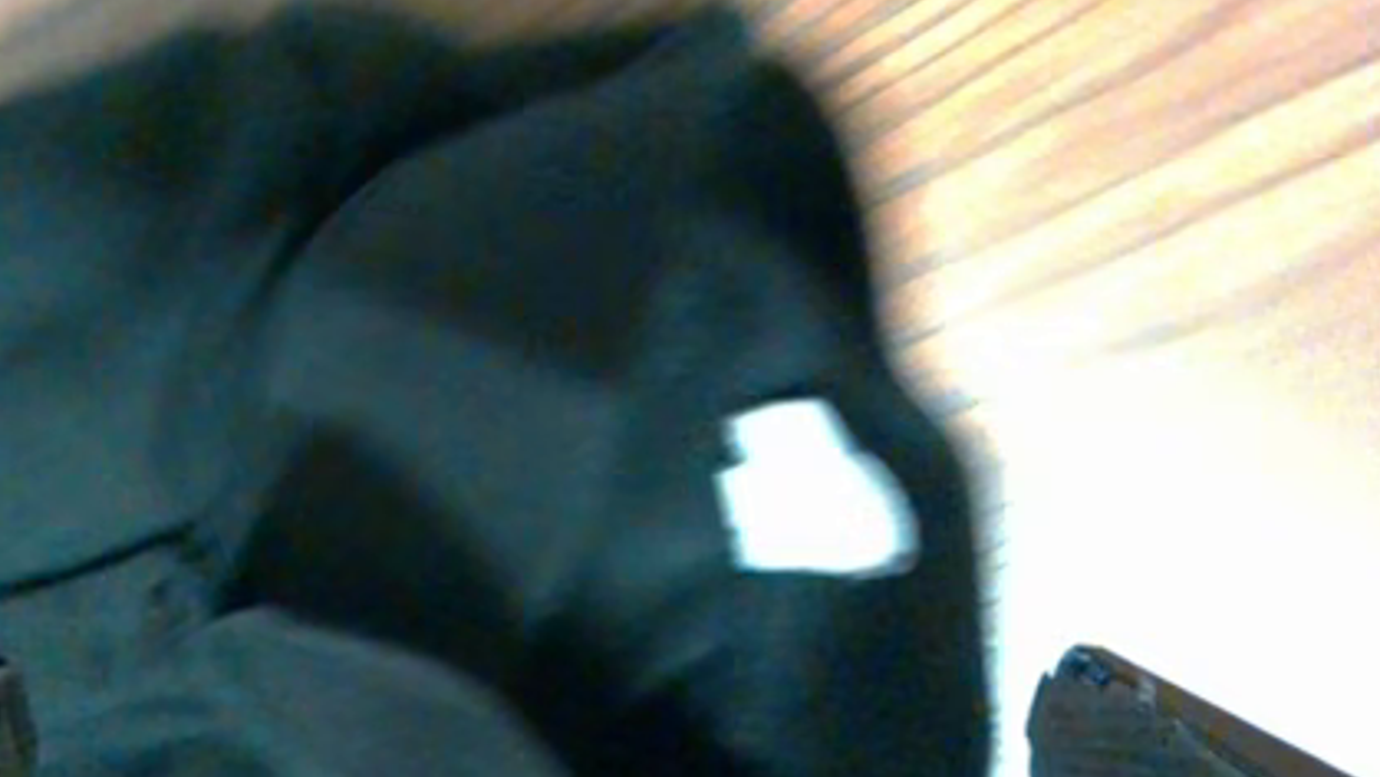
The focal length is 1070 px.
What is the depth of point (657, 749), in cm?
23.4
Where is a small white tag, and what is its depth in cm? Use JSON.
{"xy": [811, 498], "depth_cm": 22.4}
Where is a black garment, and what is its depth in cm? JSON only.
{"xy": [337, 297], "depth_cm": 22.5}
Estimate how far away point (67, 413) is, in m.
0.240
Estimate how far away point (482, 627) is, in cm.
23.0
